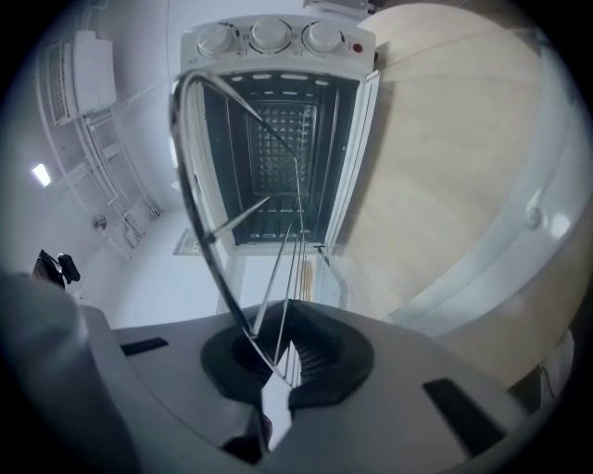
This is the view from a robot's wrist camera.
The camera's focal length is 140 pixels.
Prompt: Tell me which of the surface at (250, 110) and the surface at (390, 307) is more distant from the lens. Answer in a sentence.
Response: Of the surface at (250, 110) and the surface at (390, 307), the one farther from the camera is the surface at (250, 110).

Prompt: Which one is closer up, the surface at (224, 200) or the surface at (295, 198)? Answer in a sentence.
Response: The nearer to the camera, of the surface at (224, 200) and the surface at (295, 198), is the surface at (224, 200).

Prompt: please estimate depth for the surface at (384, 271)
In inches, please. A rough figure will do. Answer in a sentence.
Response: The scene depth at the surface at (384, 271) is 7 inches.

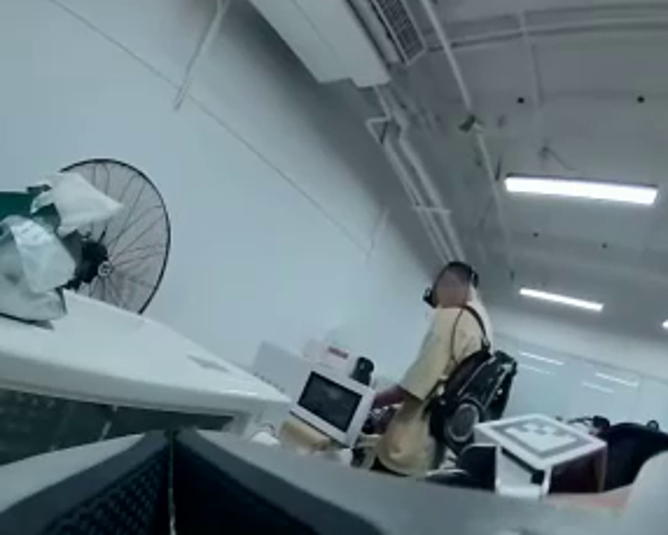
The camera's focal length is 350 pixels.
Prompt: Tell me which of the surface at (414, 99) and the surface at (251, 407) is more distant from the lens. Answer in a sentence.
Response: Of the surface at (414, 99) and the surface at (251, 407), the one farther from the camera is the surface at (414, 99).

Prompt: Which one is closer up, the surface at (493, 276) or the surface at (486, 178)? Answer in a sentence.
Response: The nearer to the camera, of the surface at (493, 276) and the surface at (486, 178), is the surface at (486, 178).

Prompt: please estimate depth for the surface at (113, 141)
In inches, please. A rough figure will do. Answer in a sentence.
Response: The scene depth at the surface at (113, 141) is 56 inches.

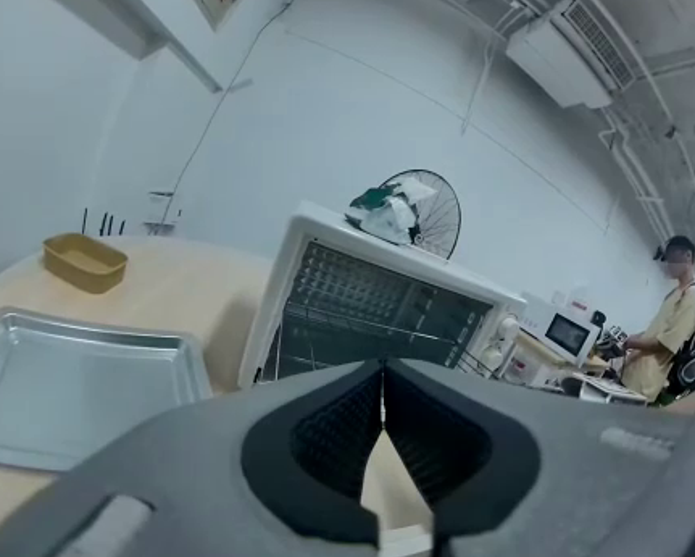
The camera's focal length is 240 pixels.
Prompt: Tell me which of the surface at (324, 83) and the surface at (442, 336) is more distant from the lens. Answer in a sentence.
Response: Of the surface at (324, 83) and the surface at (442, 336), the one farther from the camera is the surface at (324, 83).

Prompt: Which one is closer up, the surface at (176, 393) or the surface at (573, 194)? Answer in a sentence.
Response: The nearer to the camera, of the surface at (176, 393) and the surface at (573, 194), is the surface at (176, 393).

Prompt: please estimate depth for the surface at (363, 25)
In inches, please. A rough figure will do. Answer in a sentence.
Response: The scene depth at the surface at (363, 25) is 51 inches.

